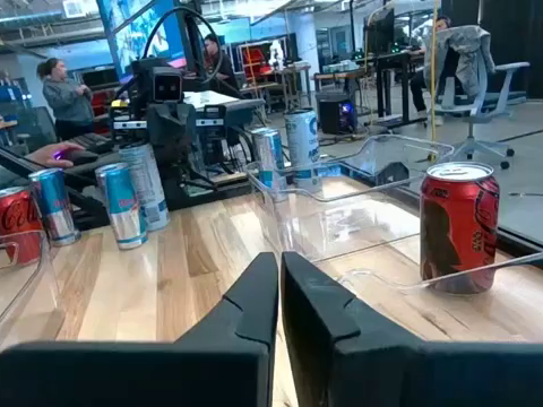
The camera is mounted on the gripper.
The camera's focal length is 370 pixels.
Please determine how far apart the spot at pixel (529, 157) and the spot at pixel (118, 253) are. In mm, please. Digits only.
3764
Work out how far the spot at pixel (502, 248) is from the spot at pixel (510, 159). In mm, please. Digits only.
3449
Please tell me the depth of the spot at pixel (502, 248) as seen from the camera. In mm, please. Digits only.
445
